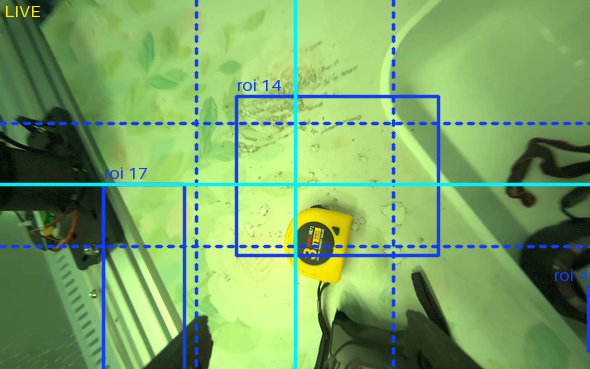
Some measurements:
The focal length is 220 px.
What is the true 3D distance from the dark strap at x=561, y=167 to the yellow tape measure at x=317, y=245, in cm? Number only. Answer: 19.9
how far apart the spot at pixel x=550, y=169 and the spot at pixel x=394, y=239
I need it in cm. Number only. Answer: 12.8
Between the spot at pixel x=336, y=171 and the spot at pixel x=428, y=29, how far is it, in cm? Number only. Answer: 11.9
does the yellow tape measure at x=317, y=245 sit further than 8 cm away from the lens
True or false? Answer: true
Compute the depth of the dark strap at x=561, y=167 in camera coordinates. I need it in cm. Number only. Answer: 16.8
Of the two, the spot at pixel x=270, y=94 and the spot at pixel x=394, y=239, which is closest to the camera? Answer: spot at pixel x=394, y=239
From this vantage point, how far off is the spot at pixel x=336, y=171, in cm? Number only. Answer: 21.6
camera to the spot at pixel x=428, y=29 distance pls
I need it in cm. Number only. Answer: 15.9
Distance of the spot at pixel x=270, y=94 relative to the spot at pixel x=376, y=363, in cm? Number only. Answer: 24.1
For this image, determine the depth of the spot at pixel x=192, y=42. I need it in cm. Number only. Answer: 27.4
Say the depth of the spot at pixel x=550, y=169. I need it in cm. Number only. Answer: 17.0
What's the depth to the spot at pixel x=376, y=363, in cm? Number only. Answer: 15.7
